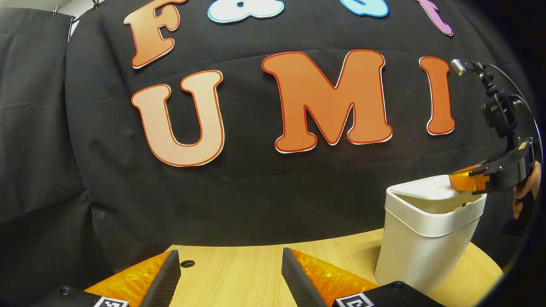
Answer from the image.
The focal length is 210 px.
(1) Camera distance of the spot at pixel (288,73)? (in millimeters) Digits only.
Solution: 566
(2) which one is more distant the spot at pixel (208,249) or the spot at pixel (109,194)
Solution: spot at pixel (208,249)
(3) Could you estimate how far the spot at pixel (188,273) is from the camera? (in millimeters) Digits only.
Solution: 517
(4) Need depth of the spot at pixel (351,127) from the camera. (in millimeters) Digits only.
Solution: 584
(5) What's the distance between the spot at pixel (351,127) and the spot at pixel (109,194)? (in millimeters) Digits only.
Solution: 834
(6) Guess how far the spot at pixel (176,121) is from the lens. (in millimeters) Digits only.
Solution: 606
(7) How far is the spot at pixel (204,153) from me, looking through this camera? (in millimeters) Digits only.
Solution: 615
